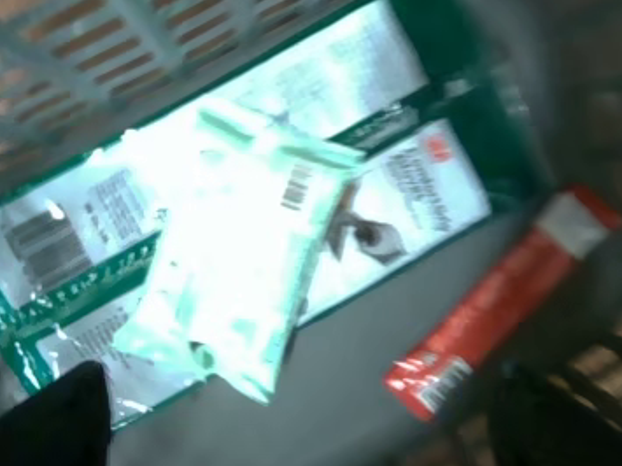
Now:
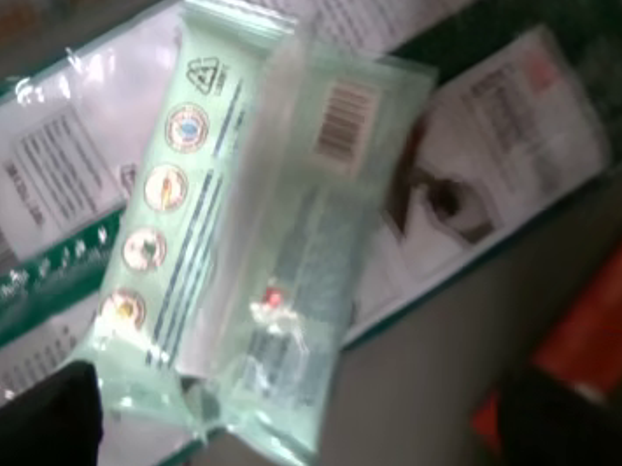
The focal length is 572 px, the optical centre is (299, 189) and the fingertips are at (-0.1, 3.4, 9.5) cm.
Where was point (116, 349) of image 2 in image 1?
[151, 323]
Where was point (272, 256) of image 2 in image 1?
[249, 272]
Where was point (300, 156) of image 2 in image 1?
[271, 208]
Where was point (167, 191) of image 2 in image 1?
[186, 228]
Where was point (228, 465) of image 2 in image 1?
[220, 396]
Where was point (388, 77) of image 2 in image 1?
[330, 156]
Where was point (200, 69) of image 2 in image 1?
[208, 151]
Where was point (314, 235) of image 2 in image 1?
[277, 259]
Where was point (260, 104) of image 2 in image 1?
[246, 173]
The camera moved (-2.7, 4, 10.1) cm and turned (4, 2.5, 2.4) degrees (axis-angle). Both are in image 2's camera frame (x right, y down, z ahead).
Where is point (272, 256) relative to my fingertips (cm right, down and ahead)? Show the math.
Match in image 1: (249, 272)
Lens distortion: small
Without the rotation = (249, 272) rotated by (-4, -2.5, -2.4) degrees = (227, 316)
Disparity in y = 316 − 256 = 60 px
Pixels from centre = 316 − 189 = 127 px
Depth = (focal length × move down − pixels from centre × move ahead) ÷ disparity = (572 × 4 − 127 × 10.1) ÷ 60 = (2288 − 1282.7) ÷ 60 = 1005.3 ÷ 60 = 16.8 cm
Right of the camera = (x − centre x) × depth ÷ focal length = (272 − 299) × 16.8 ÷ 572 = -0.8 cm
Down from the camera = (y − centre y) × depth ÷ focal length = (256 − 189) × 16.8 ÷ 572 = 2.0 cm
Offset = (right, down, depth) − fingertips = (-0.8, 2.0, 16.8) − (-0.1, 3.4, 9.5) = (-0.7, -1.4, 7.3) cm
Between the fingers? no
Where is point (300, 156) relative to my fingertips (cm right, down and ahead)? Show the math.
Match in image 1: (271, 208)
Lens distortion: small
Without the rotation = (271, 208) rotated by (-4, -2.5, -2.4) degrees = (247, 250)
Disparity in y = 250 − 156 = 94 px
Pixels from centre = 250 − 189 = 61 px
Depth = (focal length × move down − pixels from centre × move ahead) ÷ disparity = (572 × 4 − 61 × 10.1) ÷ 94 = (2288 − 616.1) ÷ 94 = 1671.9 ÷ 94 = 17.8 cm
Right of the camera = (x − centre x) × depth ÷ focal length = (300 − 299) × 17.8 ÷ 572 = 0.0 cm
Down from the camera = (y − centre y) × depth ÷ focal length = (156 − 189) × 17.8 ÷ 572 = -1.0 cm
Offset = (right, down, depth) − fingertips = (0.0, -1.0, 17.8) − (-0.1, 3.4, 9.5) = (0.1, -4.4, 8.3) cm
Between the fingers? no
